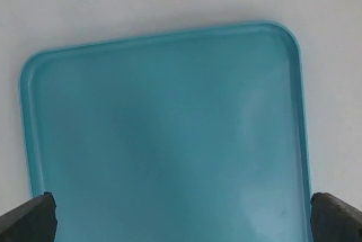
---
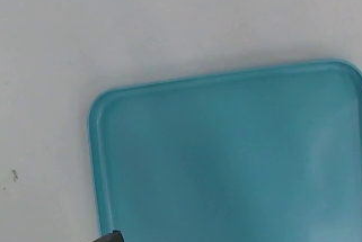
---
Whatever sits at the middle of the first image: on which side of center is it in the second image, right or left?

right

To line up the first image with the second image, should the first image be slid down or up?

down

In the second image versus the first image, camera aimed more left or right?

left

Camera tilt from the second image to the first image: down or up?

down

